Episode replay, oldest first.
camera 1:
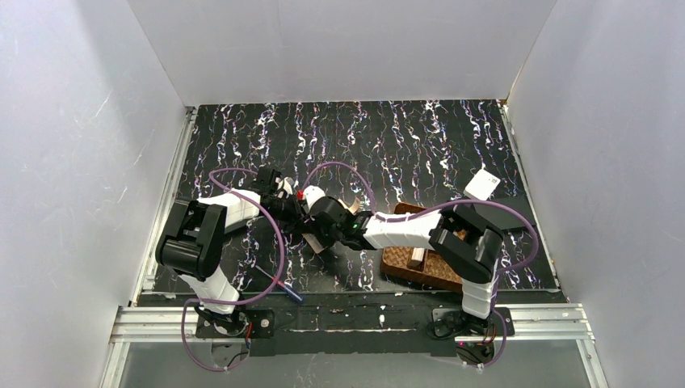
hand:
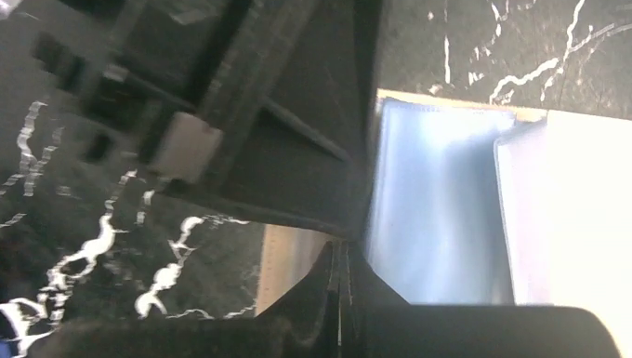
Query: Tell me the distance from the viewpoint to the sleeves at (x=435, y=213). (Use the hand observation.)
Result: 0.147 metres.
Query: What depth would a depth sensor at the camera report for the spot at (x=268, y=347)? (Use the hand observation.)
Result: 0.033 metres.
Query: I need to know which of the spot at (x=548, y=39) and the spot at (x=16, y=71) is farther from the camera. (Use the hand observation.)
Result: The spot at (x=16, y=71).
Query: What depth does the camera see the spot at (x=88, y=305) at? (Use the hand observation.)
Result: 0.186 metres.
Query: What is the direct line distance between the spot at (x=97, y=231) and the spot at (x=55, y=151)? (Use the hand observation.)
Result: 0.039 metres.
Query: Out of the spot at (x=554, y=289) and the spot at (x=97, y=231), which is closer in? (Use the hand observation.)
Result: The spot at (x=554, y=289).
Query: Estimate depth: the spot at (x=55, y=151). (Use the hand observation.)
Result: 0.185 metres.
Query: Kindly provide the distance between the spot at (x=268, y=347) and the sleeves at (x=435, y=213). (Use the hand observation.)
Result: 0.124 metres.
